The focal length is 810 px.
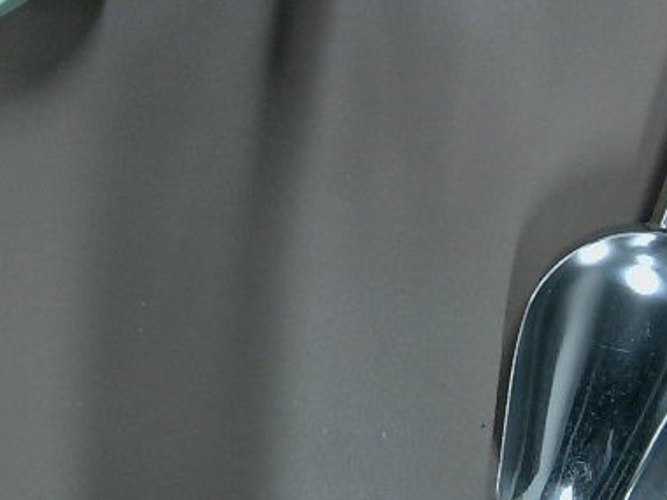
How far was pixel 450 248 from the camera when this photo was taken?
37.2cm

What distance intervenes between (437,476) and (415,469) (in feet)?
0.036

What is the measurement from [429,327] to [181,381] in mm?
117

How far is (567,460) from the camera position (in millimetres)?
362

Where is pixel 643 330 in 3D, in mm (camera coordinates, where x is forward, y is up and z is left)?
(347, -35, -133)

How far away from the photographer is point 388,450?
382 millimetres

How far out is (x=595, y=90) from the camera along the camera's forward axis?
0.362 m

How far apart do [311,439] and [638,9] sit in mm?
248

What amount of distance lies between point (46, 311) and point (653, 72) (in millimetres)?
299

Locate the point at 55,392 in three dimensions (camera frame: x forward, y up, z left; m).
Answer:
(0.386, -0.065, 0.128)

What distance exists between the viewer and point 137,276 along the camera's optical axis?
1.245 feet

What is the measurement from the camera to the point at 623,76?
1.184 ft

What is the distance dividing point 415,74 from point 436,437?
16.8 centimetres

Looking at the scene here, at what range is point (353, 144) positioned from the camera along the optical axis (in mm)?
369

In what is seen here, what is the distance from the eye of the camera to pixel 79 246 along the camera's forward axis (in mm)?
379

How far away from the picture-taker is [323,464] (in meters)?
0.384

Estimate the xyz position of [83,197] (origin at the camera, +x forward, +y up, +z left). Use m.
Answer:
(0.377, 0.024, 0.115)

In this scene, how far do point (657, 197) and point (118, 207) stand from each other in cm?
24.7
